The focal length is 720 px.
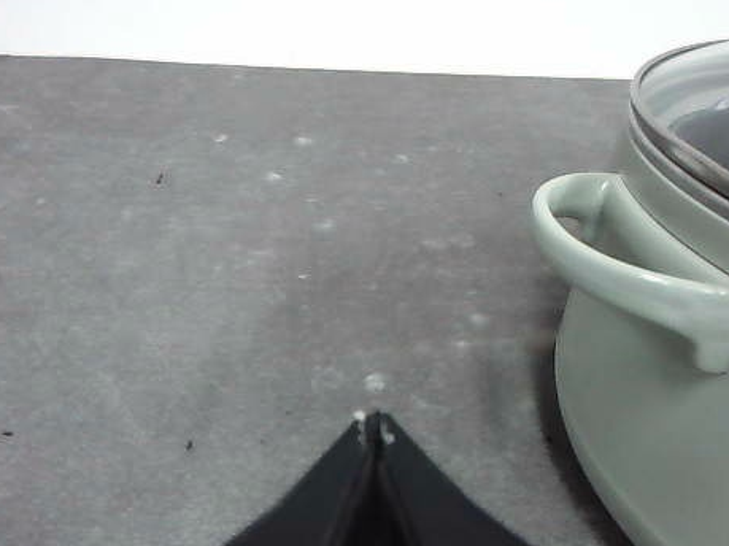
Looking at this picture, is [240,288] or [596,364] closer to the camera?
[596,364]

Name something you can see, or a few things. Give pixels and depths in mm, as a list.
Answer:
- steamer (710, 437): 190 mm

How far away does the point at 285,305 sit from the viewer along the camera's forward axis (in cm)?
37.1

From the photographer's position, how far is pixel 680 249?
0.19 metres

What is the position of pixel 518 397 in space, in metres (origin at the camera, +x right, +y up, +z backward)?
(0.068, -0.055, -0.317)

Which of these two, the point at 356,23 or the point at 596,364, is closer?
the point at 596,364

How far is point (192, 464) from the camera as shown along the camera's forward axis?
27.7 centimetres

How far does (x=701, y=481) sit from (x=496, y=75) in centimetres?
59.0

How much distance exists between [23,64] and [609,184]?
64.7 cm

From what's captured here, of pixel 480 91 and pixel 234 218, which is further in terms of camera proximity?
pixel 480 91

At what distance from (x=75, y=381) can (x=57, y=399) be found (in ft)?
0.04

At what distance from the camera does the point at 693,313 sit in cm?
17.1

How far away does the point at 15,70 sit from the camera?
68.2 centimetres

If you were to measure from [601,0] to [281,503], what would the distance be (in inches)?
28.08

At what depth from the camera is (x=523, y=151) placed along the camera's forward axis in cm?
56.0

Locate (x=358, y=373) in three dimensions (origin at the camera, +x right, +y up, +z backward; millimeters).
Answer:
(-3, -46, -327)

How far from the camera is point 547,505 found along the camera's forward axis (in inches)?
10.48

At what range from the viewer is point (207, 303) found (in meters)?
0.37
